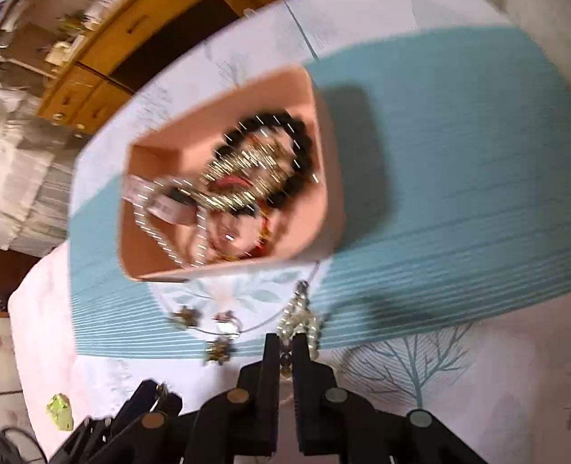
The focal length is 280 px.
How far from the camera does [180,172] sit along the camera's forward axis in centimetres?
22.5

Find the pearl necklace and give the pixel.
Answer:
[299,319]

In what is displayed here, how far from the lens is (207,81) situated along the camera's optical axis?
249mm

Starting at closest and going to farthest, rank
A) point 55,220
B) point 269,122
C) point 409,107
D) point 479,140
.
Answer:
point 479,140
point 409,107
point 269,122
point 55,220

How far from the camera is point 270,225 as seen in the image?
179mm

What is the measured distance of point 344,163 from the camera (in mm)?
169

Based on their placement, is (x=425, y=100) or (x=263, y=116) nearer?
(x=425, y=100)

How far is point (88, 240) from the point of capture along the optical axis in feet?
0.980

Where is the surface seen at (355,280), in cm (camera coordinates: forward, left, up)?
(15.3, -4.0, -2.7)

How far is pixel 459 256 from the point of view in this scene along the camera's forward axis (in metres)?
0.130

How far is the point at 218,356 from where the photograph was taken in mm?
181

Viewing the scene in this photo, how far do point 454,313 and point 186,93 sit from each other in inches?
12.16

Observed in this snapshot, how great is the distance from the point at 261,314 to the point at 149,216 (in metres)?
0.109

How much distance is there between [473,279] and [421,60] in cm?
15.9

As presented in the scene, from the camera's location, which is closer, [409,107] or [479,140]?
[479,140]

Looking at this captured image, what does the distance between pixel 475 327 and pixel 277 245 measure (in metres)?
0.130

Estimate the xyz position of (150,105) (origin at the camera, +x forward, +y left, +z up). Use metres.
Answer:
(0.289, 0.165, 0.163)

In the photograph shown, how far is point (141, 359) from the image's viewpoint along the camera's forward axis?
219 millimetres
